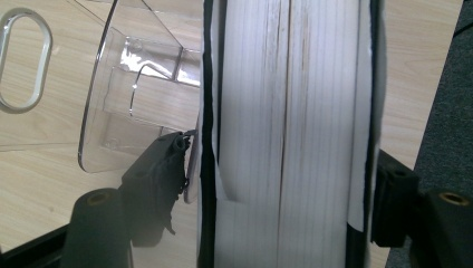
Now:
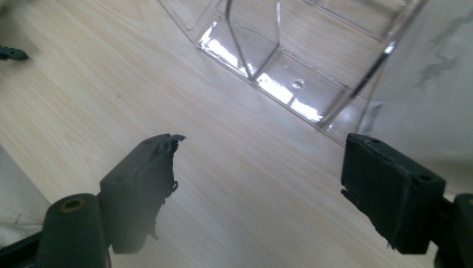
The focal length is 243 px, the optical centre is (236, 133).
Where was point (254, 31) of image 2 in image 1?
[142, 118]
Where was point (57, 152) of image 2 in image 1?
out of view
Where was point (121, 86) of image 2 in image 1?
[50, 200]
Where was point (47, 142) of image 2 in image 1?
out of view
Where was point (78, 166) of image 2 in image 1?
out of view
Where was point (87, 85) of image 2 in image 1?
[19, 209]
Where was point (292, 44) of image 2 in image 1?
[174, 119]
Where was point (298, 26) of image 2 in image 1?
[173, 103]
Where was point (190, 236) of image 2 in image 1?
out of view
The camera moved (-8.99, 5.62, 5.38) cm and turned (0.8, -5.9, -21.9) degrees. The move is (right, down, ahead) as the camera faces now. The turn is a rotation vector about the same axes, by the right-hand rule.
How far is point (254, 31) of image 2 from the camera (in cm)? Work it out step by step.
Same point in image 1: (142, 118)
Lens distortion: small
With the camera's turn undone = (142, 118) rotated by (-0.8, 5.9, 21.9) degrees = (180, 94)
Parallax in x = 180 - 254 = -74 px
Pixels from centre = 180 - 236 = -56 px
Depth = (focal length * move right - pixels from centre * move ahead) / parallax = (243 * (-8.99) - (-56) * 5.38) / (-74) = (-2184.57 - (-301.28)) / (-74) = -1883.29 / (-74) = 25.4 cm
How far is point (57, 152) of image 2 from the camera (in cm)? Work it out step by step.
Same point in image 1: out of view, so can't triangulate
Depth by eye ~ 29.2 cm
